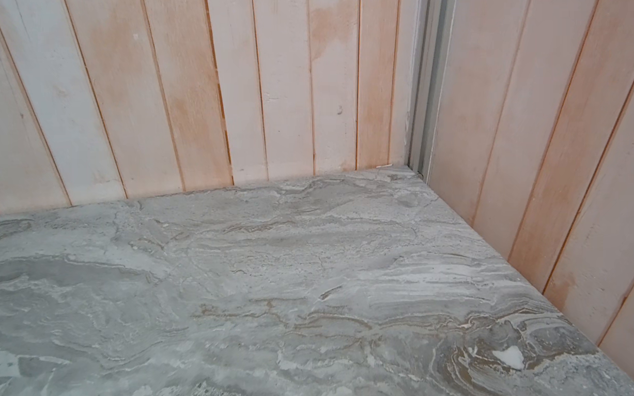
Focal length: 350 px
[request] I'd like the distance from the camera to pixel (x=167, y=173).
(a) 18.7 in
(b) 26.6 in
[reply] (a)
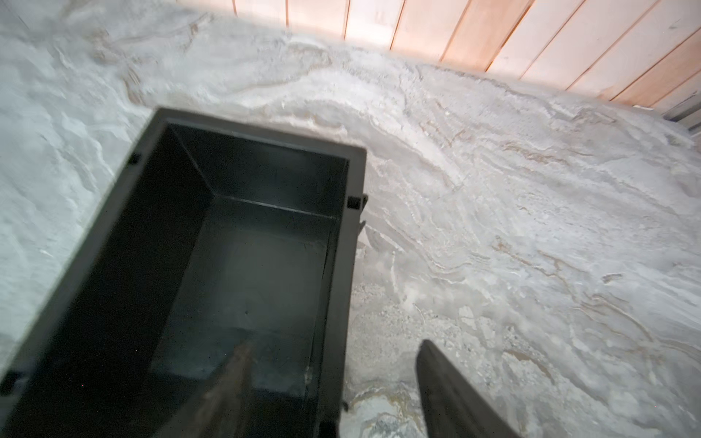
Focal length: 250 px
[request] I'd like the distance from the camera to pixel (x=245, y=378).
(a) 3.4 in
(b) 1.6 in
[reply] (a)
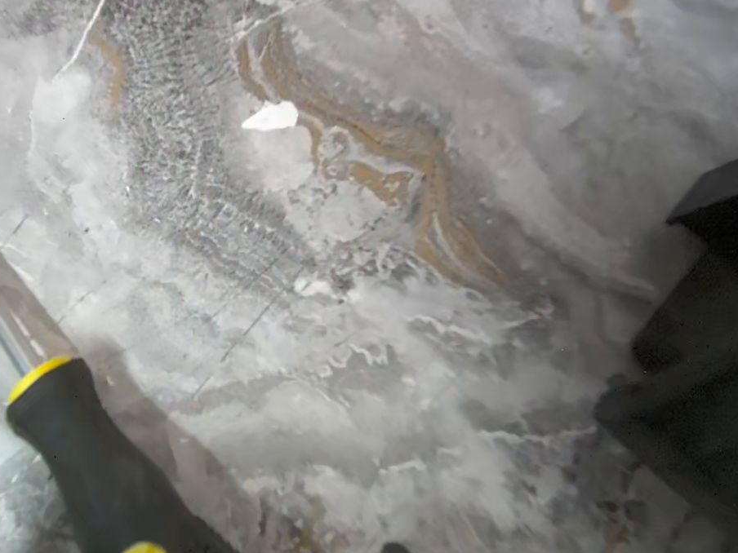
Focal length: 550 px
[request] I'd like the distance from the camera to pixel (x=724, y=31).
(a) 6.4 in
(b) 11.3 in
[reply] (a)
